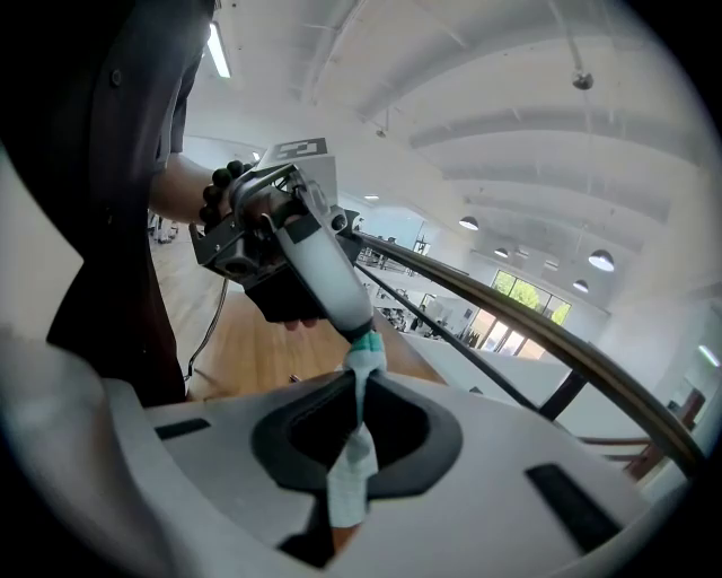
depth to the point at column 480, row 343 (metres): 6.38
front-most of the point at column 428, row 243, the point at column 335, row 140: point at column 335, row 140
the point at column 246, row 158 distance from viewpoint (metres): 3.24
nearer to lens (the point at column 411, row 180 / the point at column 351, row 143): point at column 351, row 143
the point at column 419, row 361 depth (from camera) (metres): 0.50
